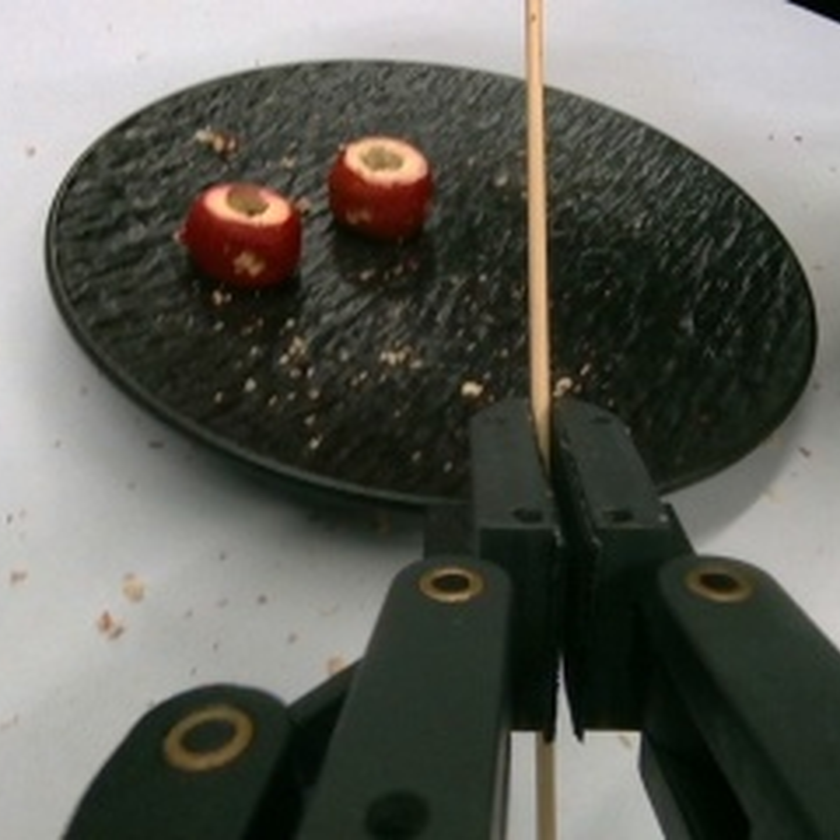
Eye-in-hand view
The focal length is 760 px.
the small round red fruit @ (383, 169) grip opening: 0.029 m
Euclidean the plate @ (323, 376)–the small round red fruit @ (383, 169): 0.083 m
